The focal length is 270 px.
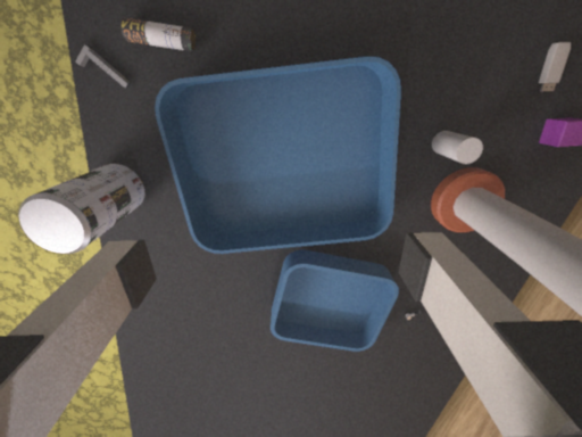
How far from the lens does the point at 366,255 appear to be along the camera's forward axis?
426 millimetres

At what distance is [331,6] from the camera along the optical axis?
29.1 cm

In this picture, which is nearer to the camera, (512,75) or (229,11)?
(229,11)

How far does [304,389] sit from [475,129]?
0.559m

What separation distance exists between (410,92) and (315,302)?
33.9 cm

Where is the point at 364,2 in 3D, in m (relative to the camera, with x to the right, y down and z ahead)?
(0.078, -0.230, 0.290)

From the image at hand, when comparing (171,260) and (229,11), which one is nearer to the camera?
(229,11)

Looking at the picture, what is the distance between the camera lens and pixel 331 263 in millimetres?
402

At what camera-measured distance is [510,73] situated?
320 mm

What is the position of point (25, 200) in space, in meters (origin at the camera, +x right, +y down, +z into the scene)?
(-0.248, -0.016, 0.254)

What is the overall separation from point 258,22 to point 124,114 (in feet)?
0.637

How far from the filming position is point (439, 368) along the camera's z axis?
541 millimetres

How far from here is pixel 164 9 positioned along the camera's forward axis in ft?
0.953

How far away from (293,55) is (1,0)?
45.30 inches

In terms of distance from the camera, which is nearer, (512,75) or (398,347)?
(512,75)

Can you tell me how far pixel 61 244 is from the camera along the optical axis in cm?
27.2

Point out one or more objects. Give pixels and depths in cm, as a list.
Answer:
- cube (562, 132): 32.3 cm
- plug (554, 65): 30.8 cm
- hex key (101, 63): 30.4 cm
- bin (284, 153): 35.4 cm
- can (81, 208): 26.3 cm
- cylinder (457, 147): 30.1 cm

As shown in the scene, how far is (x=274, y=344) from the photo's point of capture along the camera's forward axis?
50.7cm
